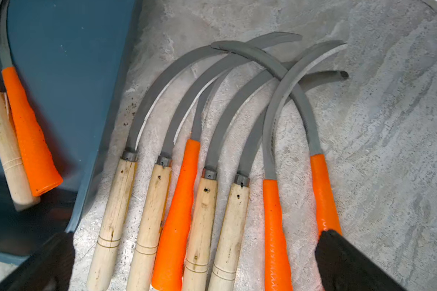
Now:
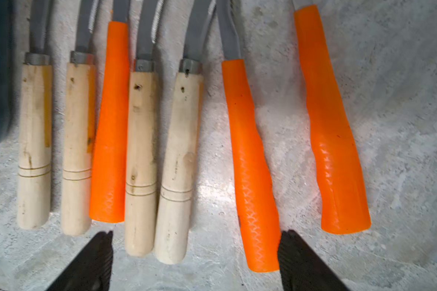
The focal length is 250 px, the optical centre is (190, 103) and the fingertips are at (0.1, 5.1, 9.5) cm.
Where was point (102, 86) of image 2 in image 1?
[175, 184]
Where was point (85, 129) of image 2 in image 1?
[160, 215]
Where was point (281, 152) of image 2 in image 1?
[297, 248]
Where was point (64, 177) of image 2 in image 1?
[138, 251]
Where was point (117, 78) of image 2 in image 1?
[188, 180]
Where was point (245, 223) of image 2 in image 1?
out of view
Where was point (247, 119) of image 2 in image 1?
[277, 223]
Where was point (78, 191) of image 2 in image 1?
[147, 264]
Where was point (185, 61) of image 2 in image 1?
[239, 176]
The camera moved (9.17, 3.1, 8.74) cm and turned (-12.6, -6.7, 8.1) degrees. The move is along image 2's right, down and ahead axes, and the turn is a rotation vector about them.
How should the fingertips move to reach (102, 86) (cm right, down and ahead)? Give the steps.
In image 1: (175, 184)
Lens distortion: small
Corrected for the turn = (175, 184) rotated by (12.6, 6.7, -8.1) degrees = (212, 126)
Parallax in x = 212 - 102 = 110 px
Pixels from centre = 212 - 190 = 22 px
Depth = (focal length * move right - pixels from centre * move ahead) / parallax = (250 * 9.17 - 22 * 8.74) / 110 = (2292.5 - 192.28) / 110 = 2100.22 / 110 = 19.1 cm
Right of the camera = (x - centre x) * depth / focal length = (102 - 190) * 19.1 / 250 = -6.7 cm
Down from the camera = (y - centre y) * depth / focal length = (86 - 103) * 19.1 / 250 = -1.3 cm
Offset = (right, down, depth) - fingertips = (-6.7, -1.3, 19.1) - (0.1, 5.1, 9.5) = (-6.8, -6.4, 9.6) cm
Is that point where the fingertips would close? no
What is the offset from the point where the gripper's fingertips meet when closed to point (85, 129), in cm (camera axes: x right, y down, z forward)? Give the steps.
In image 1: (160, 215)
Lens distortion: small
Corrected for the turn = (160, 215) rotated by (12.6, 6.7, -8.1) degrees = (202, 155)
Parallax in x = 202 - 85 = 117 px
Pixels from centre = 202 - 190 = 12 px
Depth = (focal length * move right - pixels from centre * move ahead) / parallax = (250 * 9.17 - 12 * 8.74) / 117 = (2292.5 - 104.88) / 117 = 2187.62 / 117 = 18.7 cm
Right of the camera = (x - centre x) * depth / focal length = (85 - 190) * 18.7 / 250 = -7.9 cm
Down from the camera = (y - centre y) * depth / focal length = (129 - 103) * 18.7 / 250 = 1.9 cm
Offset = (right, down, depth) - fingertips = (-7.9, 1.9, 18.7) - (0.1, 5.1, 9.5) = (-8.0, -3.2, 9.2) cm
Is that point where the fingertips would close? no
